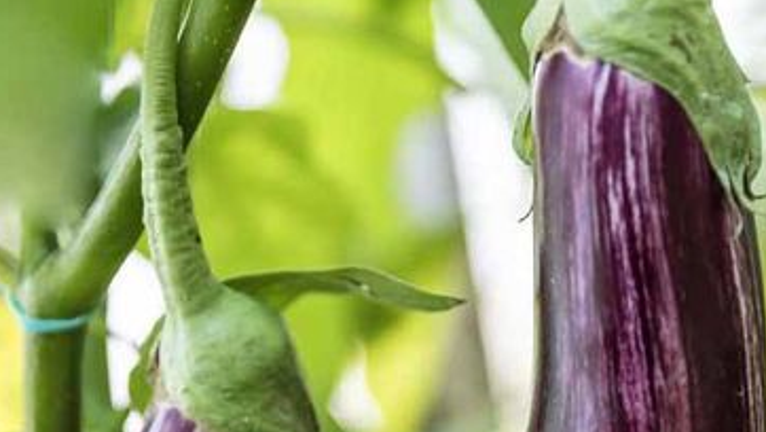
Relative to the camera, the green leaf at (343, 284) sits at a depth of 636 mm.
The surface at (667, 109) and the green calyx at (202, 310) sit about 101 mm from each other.
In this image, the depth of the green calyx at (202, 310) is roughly 598 mm.
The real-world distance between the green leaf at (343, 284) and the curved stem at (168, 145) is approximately 71 mm.
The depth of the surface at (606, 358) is 552 mm.
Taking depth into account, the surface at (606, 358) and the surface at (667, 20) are 59 mm apart.
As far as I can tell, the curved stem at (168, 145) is 575 mm from the camera.
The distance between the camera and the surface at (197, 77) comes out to 594 mm.
